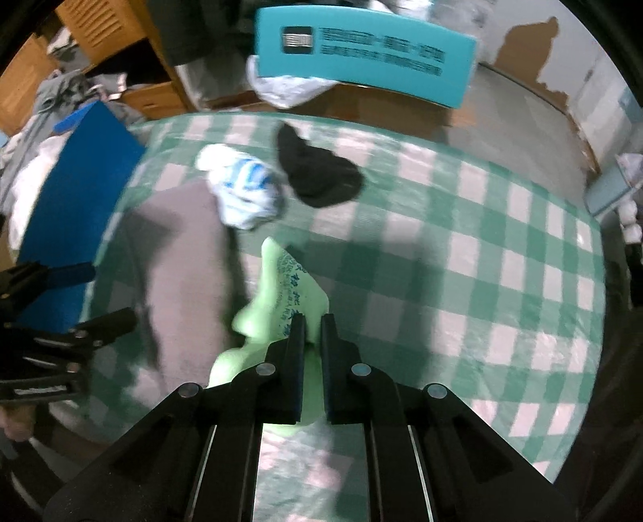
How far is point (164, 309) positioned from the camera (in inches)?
6.01

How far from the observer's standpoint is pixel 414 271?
0.623 feet

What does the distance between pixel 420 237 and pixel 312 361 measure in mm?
140

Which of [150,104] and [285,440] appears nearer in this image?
[285,440]

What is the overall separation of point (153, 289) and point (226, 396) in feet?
0.448

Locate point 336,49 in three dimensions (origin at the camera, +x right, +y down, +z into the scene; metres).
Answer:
(0.037, -0.316, 0.272)

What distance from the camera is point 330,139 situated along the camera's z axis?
211mm

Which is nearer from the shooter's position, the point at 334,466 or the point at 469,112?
the point at 334,466

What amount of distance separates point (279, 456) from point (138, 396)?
14.5 centimetres

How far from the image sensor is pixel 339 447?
0.505 feet

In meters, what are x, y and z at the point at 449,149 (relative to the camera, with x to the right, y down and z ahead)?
(0.130, -0.104, 0.191)

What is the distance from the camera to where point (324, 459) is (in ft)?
0.492

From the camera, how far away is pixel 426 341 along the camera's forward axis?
0.175 meters

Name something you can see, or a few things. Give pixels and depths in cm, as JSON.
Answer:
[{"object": "light green printed cloth", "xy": [281, 289], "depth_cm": 13.1}]

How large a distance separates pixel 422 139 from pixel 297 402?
9.05 inches

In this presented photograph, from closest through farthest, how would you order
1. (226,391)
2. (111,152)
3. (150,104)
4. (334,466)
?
(226,391) < (334,466) < (111,152) < (150,104)

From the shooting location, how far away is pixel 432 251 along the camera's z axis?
0.626 ft

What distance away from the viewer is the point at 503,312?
16.8cm
